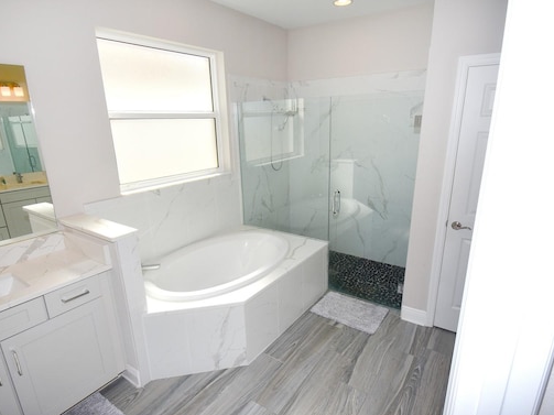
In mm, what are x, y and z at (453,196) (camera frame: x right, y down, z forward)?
(1237, -75, 2289)

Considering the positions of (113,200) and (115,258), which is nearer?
(115,258)

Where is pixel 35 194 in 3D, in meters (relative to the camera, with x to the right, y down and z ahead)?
(-1.50, -0.08, 2.01)

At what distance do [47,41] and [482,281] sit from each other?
2.49 m

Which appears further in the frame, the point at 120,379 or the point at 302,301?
the point at 302,301

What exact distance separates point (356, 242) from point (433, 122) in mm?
1595

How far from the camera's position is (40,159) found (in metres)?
2.00

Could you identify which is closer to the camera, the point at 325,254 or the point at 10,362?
the point at 10,362

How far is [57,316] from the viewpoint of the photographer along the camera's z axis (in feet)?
5.61

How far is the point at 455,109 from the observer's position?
84.4 inches

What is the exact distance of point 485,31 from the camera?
198 centimetres

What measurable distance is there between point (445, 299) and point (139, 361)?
2.23 meters

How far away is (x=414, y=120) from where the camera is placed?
9.64ft

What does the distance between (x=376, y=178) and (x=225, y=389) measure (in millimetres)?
2356

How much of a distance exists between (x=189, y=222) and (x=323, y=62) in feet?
7.38

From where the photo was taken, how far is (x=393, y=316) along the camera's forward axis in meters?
2.75

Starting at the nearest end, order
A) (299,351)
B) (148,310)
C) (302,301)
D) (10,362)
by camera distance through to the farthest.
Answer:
(10,362), (148,310), (299,351), (302,301)

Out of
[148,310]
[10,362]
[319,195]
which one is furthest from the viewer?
[319,195]

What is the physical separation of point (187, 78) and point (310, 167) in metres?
1.54

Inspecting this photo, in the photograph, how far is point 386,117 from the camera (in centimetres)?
311

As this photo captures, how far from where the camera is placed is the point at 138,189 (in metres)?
2.65

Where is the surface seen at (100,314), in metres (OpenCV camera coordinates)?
(-1.05, 0.64, 1.91)

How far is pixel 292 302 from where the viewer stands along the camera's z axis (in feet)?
8.65
